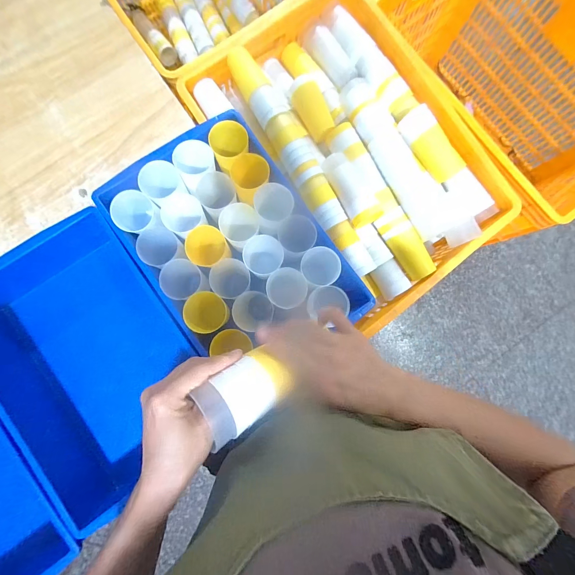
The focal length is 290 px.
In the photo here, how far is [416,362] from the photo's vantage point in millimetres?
1297

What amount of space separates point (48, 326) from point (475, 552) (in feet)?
2.091

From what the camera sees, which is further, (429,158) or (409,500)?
(429,158)

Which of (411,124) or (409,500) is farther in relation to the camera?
(411,124)

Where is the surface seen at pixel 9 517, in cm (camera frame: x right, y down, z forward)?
(-46.9, 38.8, 48.5)

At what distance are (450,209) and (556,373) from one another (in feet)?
4.107

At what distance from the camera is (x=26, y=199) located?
538 millimetres

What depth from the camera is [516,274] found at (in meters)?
1.367

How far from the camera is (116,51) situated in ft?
1.884

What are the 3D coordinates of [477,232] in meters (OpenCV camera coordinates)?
(0.376, -0.109, 0.569)

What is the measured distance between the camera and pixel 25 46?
1.824 ft

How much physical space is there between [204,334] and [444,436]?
33.3 centimetres

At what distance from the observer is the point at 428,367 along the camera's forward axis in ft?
4.228

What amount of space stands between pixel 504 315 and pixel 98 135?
5.402 feet

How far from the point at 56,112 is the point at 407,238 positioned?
0.718m

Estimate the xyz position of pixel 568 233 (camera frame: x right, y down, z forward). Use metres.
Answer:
(1.343, -0.257, 1.371)

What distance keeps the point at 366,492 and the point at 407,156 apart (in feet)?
2.022

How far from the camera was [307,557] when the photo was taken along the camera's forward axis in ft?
0.585

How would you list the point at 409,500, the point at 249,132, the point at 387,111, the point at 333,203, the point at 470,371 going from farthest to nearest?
1. the point at 470,371
2. the point at 387,111
3. the point at 333,203
4. the point at 249,132
5. the point at 409,500

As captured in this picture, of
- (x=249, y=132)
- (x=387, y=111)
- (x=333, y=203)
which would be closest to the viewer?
(x=249, y=132)

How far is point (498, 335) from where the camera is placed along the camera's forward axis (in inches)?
52.59

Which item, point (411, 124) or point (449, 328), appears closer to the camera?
point (411, 124)

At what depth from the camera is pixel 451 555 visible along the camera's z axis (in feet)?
0.543
